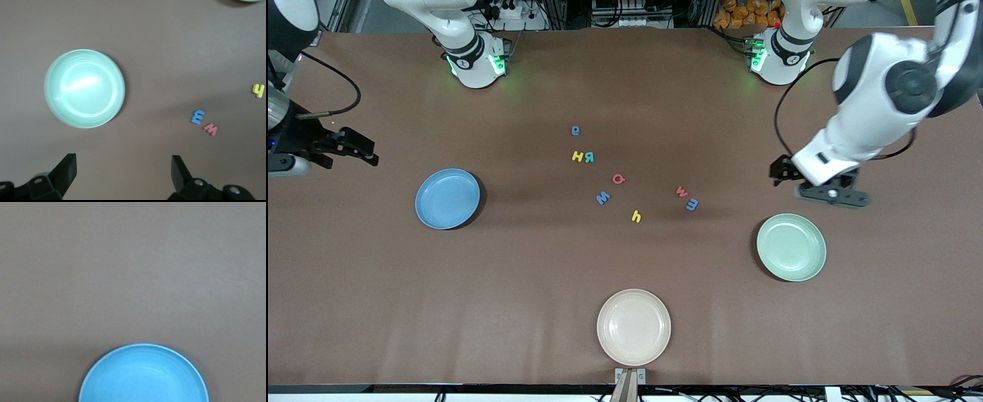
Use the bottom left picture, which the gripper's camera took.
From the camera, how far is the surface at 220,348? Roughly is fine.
55 centimeters
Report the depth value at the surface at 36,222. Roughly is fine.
55 centimeters
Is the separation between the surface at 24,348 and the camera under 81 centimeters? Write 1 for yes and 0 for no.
1
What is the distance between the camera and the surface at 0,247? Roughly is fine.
55 centimeters
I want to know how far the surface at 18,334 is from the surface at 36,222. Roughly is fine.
17 centimeters
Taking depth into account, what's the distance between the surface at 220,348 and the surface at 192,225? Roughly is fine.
19 centimeters
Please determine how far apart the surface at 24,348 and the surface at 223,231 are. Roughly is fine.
35 centimeters
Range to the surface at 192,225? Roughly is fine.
55 centimeters
